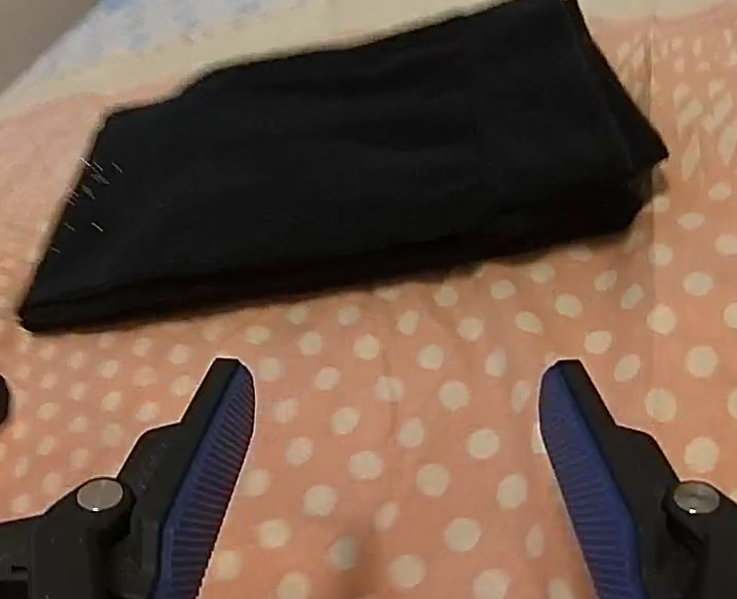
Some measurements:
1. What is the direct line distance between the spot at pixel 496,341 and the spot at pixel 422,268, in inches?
1.9
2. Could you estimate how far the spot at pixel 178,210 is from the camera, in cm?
27.4
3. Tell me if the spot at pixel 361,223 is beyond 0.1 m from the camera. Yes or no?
yes
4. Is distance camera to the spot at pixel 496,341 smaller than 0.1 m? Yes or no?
no
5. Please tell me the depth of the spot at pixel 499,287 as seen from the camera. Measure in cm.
22.4
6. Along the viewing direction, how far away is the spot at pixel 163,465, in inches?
3.5
